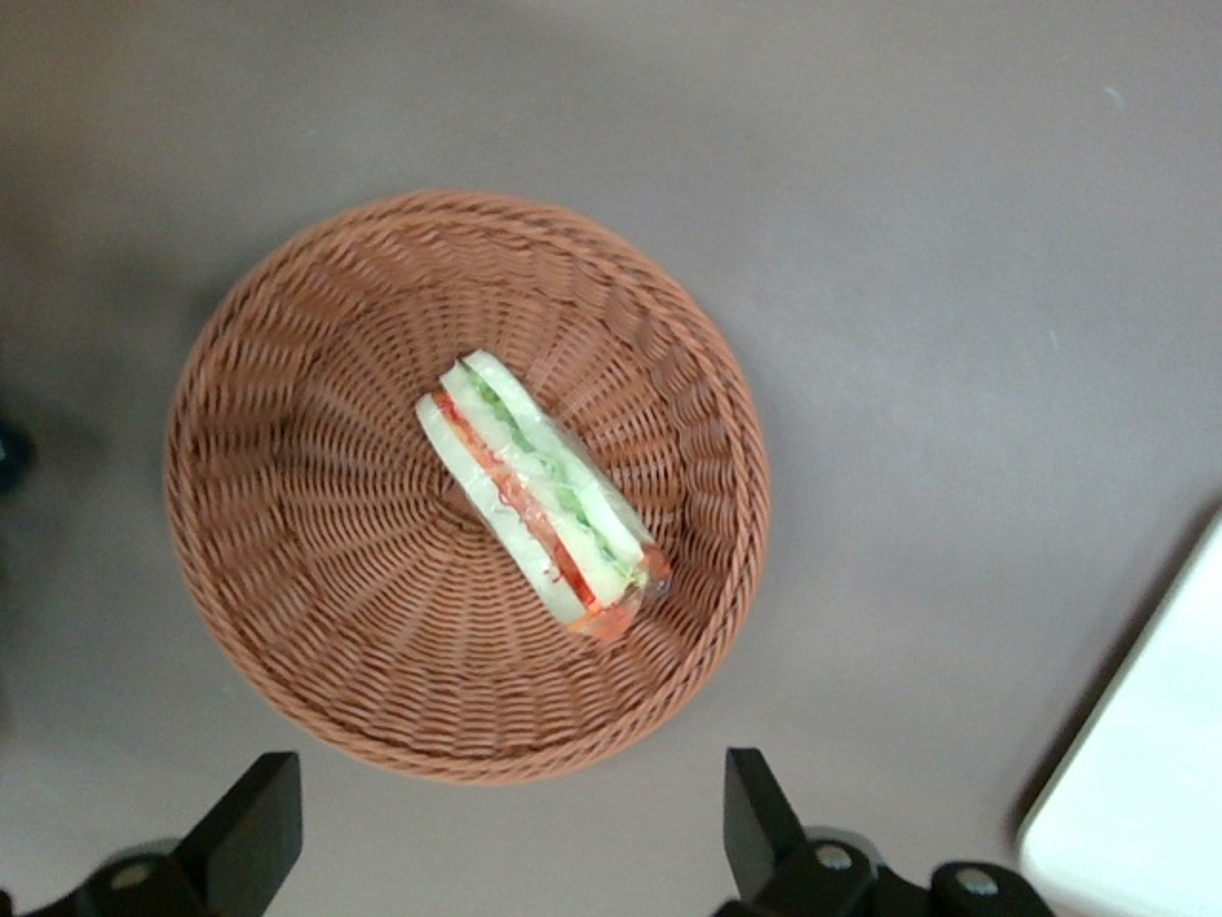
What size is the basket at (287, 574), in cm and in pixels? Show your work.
Physical size ≈ 28.8 cm
Edge pixels: (167, 488), (768, 488)
Size in the image = 768 − 167 = 601 px
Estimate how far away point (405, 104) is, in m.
0.37
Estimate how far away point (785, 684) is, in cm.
43.1
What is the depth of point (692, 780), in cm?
44.4
